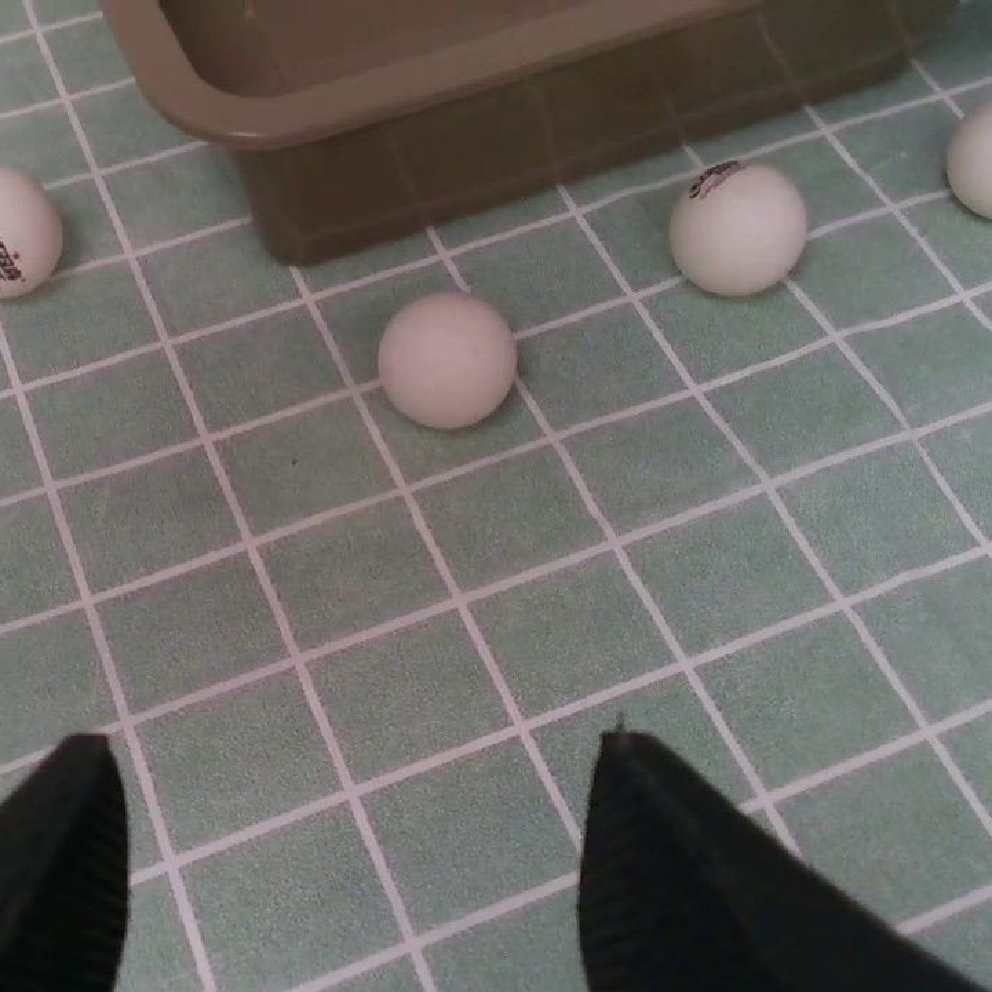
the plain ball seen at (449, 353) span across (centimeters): 4
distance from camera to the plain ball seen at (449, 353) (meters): 0.35
